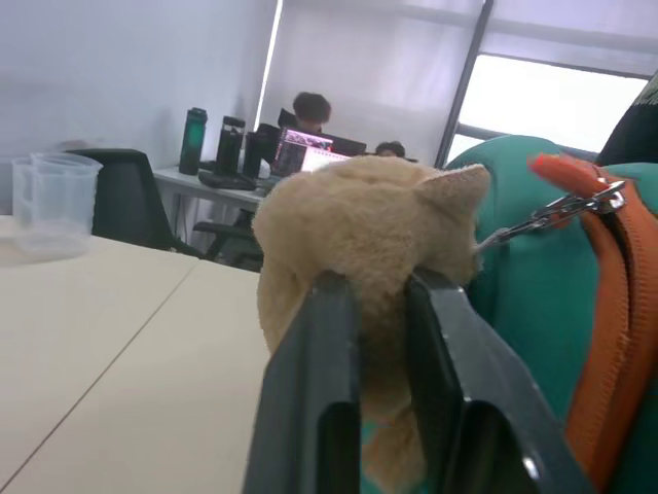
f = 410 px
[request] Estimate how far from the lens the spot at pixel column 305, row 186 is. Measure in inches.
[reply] 4.1 inches
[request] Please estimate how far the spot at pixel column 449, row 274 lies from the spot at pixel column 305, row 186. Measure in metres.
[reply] 0.042 metres
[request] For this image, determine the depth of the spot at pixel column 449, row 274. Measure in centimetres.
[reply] 9.8 centimetres
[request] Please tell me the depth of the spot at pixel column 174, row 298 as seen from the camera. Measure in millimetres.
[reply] 538 millimetres
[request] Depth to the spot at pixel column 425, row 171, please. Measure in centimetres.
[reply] 10.2 centimetres
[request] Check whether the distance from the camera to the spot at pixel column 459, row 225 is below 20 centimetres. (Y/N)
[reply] Y
